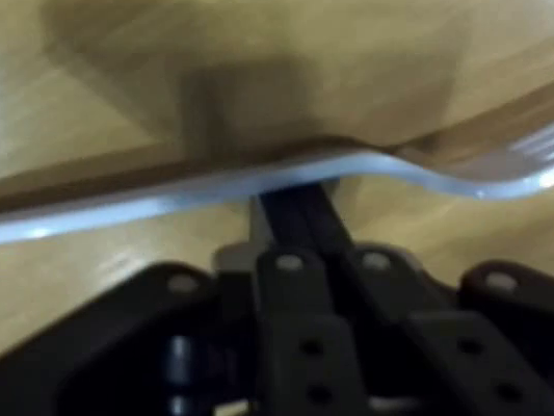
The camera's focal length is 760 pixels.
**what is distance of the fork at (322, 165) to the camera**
15.9 cm.

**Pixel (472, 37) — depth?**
16.0 cm.

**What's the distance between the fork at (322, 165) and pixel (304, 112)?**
1.2 cm.

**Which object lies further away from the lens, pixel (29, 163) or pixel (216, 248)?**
Pixel (216, 248).

